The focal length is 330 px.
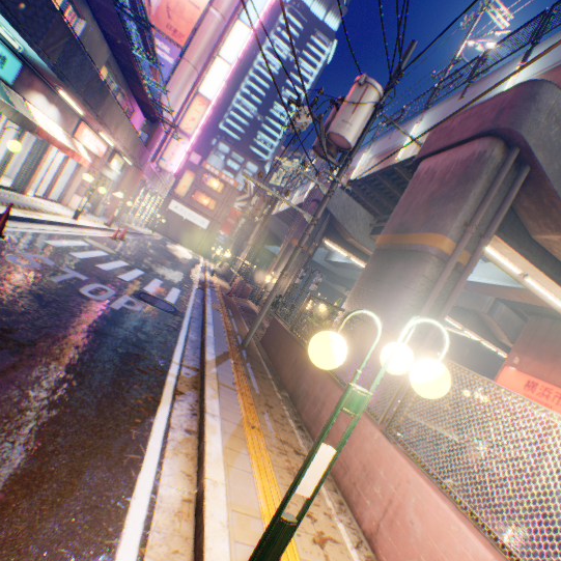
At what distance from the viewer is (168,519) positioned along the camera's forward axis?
9.40 ft

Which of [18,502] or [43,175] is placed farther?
[43,175]

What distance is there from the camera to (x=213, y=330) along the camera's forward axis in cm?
946

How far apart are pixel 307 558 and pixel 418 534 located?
1.11 m

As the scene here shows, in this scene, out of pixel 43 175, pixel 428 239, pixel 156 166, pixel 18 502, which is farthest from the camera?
pixel 156 166

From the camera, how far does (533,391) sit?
65.7 feet

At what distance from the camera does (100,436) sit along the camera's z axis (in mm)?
3468

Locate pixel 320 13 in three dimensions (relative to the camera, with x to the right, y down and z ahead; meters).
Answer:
(9.70, -61.96, 80.38)

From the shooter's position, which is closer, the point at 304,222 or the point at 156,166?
the point at 304,222

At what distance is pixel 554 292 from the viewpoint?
10.8 metres

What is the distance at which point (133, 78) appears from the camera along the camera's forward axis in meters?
17.0

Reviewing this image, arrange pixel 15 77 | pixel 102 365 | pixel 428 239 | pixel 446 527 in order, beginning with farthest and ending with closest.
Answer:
pixel 15 77 → pixel 428 239 → pixel 102 365 → pixel 446 527

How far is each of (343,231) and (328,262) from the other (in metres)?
22.9

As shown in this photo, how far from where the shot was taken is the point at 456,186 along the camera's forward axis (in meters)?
8.42

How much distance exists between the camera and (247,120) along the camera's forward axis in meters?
79.4

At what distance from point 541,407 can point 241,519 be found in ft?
9.30

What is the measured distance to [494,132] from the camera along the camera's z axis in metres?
8.13

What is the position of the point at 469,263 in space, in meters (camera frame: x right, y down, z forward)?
(4.72, -0.40, 8.08)

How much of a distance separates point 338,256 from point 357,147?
3136 cm

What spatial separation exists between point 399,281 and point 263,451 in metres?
5.86

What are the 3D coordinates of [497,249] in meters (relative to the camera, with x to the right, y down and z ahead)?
(6.84, -0.96, 10.17)

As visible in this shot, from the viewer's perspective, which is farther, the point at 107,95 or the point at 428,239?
the point at 107,95

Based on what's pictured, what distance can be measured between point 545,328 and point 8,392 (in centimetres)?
2770
